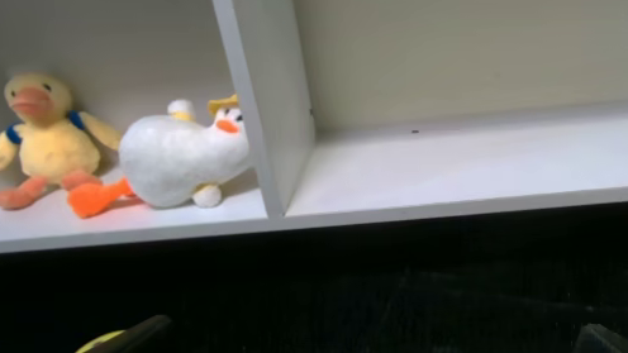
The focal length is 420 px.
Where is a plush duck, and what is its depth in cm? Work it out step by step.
Pixel: (182, 157)
Opposite edges: (154, 116), (161, 207)
Size in the image = √((161 − 154)² + (207 − 116)²) = 91 px
Actual size ≈ 7.3 cm
Distance from the camera = focal length × actual size ÷ size in the image = 420 × 7.3 ÷ 91 = 33.7 cm
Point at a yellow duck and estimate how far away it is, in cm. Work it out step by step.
Pixel: (51, 141)
Opposite edges: (37, 199), (69, 90)
Size in the image = √((69 − 37)² + (199 − 90)²) = 114 px
Actual size ≈ 11.3 cm
Distance from the camera = focal length × actual size ÷ size in the image = 420 × 11.3 ÷ 114 = 41.6 cm
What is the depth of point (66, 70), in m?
0.425
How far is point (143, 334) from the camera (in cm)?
8.4
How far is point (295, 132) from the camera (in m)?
0.366
